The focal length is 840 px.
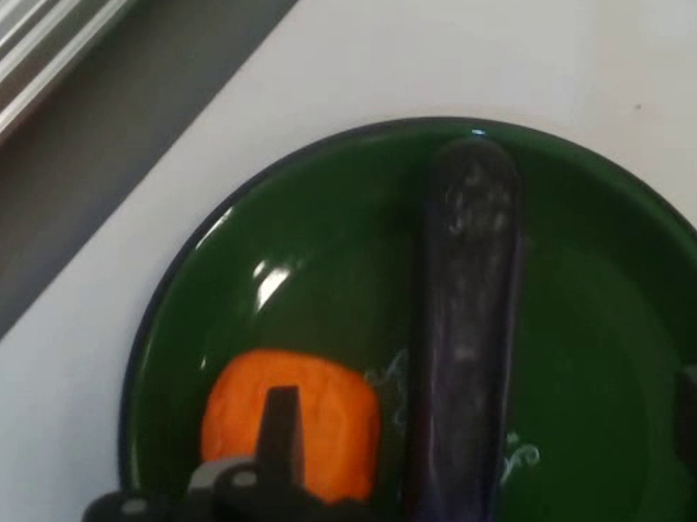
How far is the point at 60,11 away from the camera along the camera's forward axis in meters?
0.426

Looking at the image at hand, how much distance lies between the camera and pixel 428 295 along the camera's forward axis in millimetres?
301

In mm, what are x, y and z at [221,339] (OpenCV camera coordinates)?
(-50, 31, 333)

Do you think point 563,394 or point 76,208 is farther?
point 76,208

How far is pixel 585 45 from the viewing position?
37.3 centimetres

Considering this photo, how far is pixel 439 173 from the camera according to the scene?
31.4cm

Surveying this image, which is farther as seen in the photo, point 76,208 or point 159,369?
point 76,208

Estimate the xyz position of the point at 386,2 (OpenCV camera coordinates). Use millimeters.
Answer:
(17, -120, 391)

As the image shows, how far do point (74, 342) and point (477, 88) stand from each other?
0.202m

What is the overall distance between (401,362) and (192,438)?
85mm

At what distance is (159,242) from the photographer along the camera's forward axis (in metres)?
0.358

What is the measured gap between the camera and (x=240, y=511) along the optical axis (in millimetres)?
121

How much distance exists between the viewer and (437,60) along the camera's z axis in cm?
37.7

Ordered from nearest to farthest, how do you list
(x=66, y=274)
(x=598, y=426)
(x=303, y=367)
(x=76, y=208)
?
(x=303, y=367) → (x=598, y=426) → (x=66, y=274) → (x=76, y=208)

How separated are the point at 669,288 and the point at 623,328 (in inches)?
0.88

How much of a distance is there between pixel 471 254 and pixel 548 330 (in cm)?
5.3

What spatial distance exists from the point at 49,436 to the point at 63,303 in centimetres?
5.5

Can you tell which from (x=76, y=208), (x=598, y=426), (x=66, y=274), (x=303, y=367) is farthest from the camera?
(x=76, y=208)

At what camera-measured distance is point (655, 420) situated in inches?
12.32

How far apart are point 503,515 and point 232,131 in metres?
0.195

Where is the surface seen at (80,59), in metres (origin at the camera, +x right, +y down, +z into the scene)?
(-0.140, -0.105, 0.439)

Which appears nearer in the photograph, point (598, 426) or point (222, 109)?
point (598, 426)

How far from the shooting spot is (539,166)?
1.100 ft
